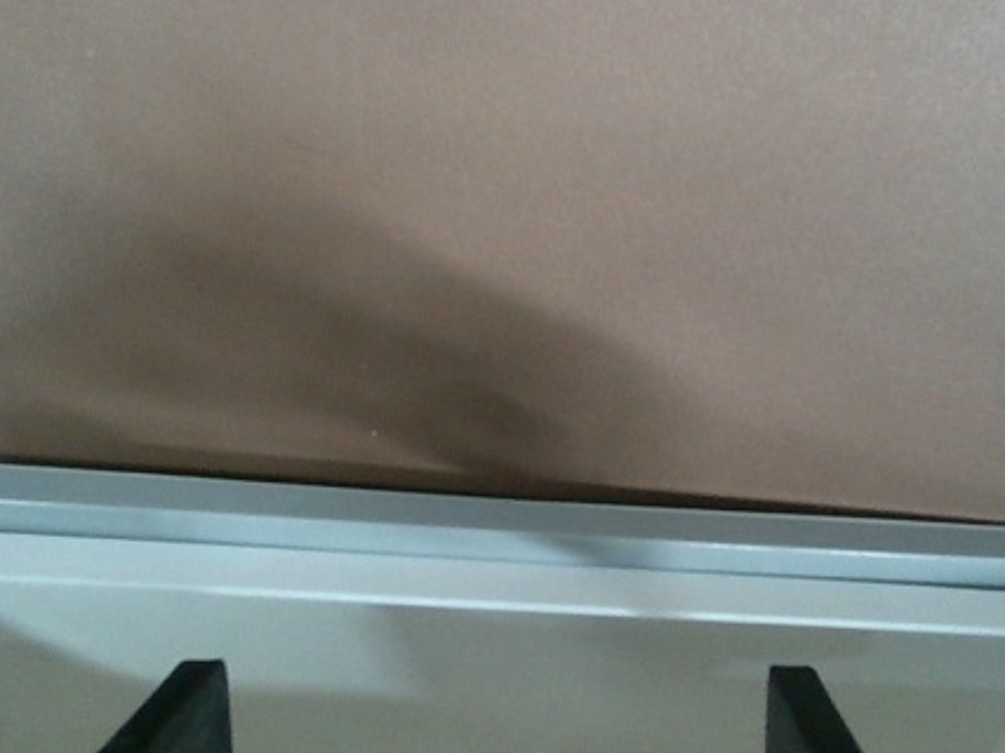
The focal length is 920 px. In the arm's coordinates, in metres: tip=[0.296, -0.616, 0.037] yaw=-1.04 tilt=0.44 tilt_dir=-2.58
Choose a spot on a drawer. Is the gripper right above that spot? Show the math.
Drawer: at (504, 558)
Spot straight below the gripper: (501, 632)
Gap right in the picture ≈ 0.001 m
Gap up in the picture ≈ 0.011 m
Picture right, in the arm's axes = (cos(yaw), sin(yaw)) = (cos(-1.04), sin(-1.04)) = (0.506, -0.862)
Picture up, in the arm's axes = (-sin(yaw), cos(yaw)) = (0.862, 0.506)
Move = gap right · picture right + gap up · picture up = 0.001 · (0.506, -0.862) + 0.011 · (0.862, 0.506) = (0.010, 0.005) m
Goal = tip + move = (0.296, -0.616) + (0.010, 0.005) = (0.306, -0.611) m
Distance to move = √(0.010² + 0.005²) = 0.011 m
Lined up (within 0.02 m)? 0.011 < 0.02, so yes
